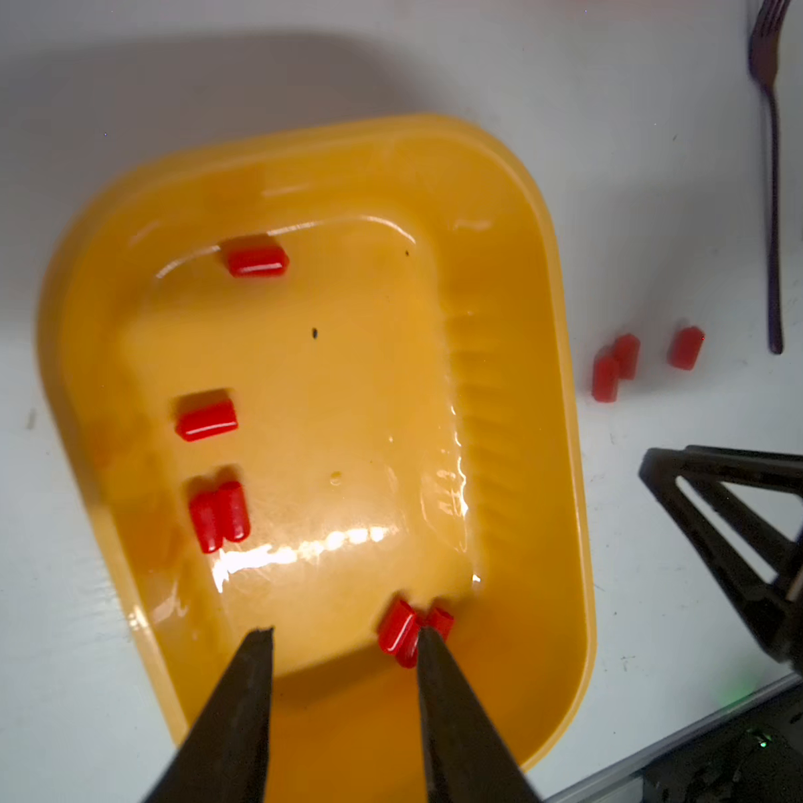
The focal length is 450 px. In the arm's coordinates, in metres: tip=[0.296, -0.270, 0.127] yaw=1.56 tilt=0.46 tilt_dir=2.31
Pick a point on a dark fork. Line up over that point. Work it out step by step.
Dark fork: pixel (763, 43)
Where the gripper would land: (259, 476)
Error right in the picture: about 0.288 m
Error up in the picture: about 0.206 m
Picture right, in the arm's axes = (cos(yaw), sin(yaw)) = (cos(1.56), sin(1.56)) = (0.011, 1.000)
Picture up, in the arm's axes = (-sin(yaw), cos(yaw)) = (-1.000, 0.011)
Move = error right * picture right + error up * picture up = 0.288 * (0.011, 1.000) + 0.206 * (-1.000, 0.011) = (-0.203, 0.290) m
New position = tip + move = (0.296, -0.270) + (-0.203, 0.290) = (0.093, 0.020) m
Length of the move = sqrt((-0.203)^2 + 0.290^2) = 0.354 m
Lined up already (within 0.02 m)? 0.354 >= 0.02, so no
